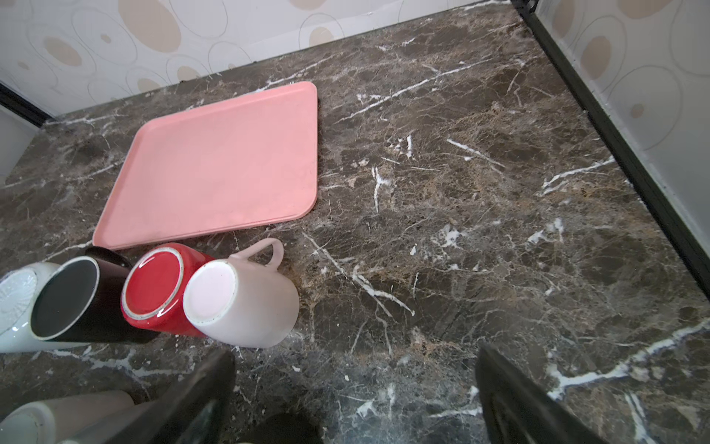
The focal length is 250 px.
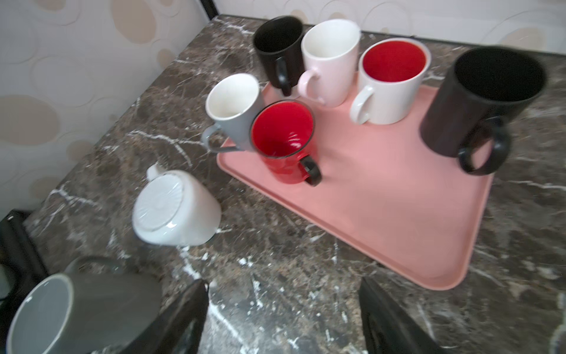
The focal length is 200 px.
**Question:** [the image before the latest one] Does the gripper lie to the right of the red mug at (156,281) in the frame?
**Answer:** yes

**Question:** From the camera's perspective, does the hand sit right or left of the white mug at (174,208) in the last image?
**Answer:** right

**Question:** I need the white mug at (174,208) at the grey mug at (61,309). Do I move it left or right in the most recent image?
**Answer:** left

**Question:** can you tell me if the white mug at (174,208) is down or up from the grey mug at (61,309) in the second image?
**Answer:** up

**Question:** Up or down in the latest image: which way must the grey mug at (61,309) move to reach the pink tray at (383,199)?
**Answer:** up

